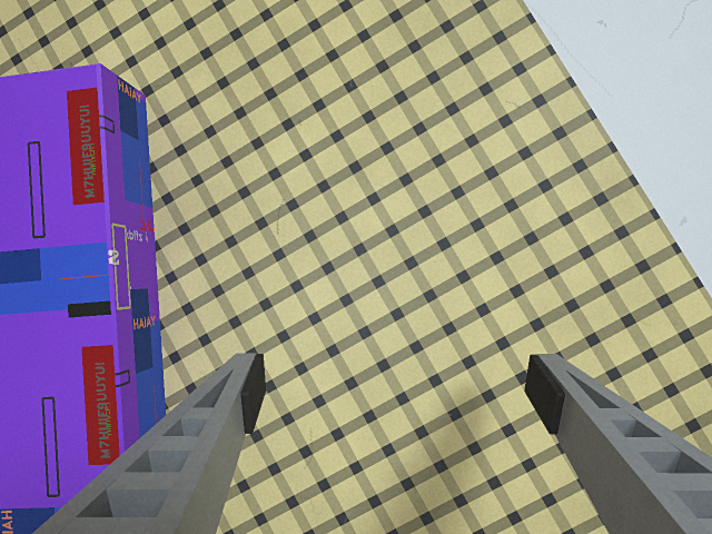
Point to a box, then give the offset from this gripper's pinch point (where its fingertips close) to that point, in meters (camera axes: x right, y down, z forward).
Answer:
(73, 286), offset (-0.085, -0.021, 0.010)

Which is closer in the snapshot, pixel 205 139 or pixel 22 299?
pixel 22 299

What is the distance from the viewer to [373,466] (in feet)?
0.43

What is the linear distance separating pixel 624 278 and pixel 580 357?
26 mm

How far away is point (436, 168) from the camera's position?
13.3 centimetres

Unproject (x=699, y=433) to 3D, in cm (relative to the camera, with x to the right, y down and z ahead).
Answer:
(9.5, 4.6, 12.4)

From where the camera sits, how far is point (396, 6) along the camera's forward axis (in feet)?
0.44

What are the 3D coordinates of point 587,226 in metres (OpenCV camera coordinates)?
(0.067, -0.012, 0.128)

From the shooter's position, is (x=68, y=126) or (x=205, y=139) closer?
(x=68, y=126)

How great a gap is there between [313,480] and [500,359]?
66 mm

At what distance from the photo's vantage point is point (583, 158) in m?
0.13

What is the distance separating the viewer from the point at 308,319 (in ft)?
0.45

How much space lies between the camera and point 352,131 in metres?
0.14

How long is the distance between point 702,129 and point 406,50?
3.44 inches

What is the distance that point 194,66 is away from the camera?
0.463ft

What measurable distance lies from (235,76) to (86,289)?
7.7 cm

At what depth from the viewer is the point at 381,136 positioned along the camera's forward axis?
13.5cm
